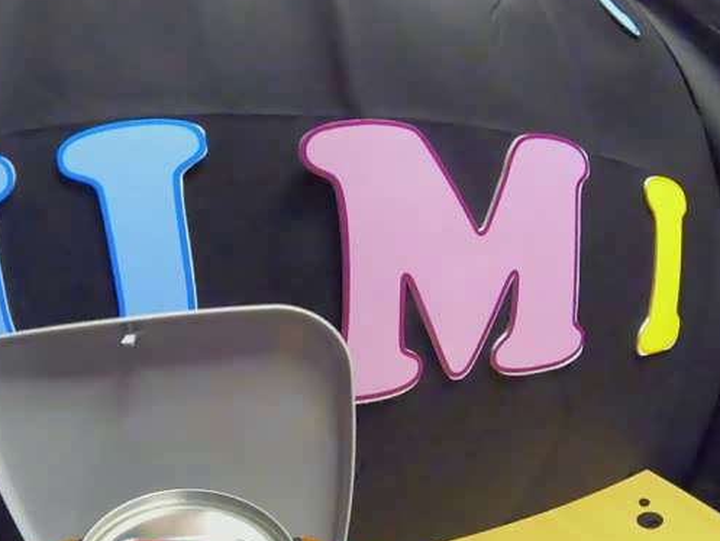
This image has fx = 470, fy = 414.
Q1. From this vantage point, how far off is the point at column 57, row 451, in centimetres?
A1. 16.7cm or so.

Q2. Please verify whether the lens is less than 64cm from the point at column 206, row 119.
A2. yes

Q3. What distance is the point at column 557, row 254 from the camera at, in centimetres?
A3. Close to 52.8cm.

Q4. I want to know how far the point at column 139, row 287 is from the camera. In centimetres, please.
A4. About 37.8cm.

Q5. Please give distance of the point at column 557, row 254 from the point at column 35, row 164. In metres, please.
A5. It comes to 0.559m.

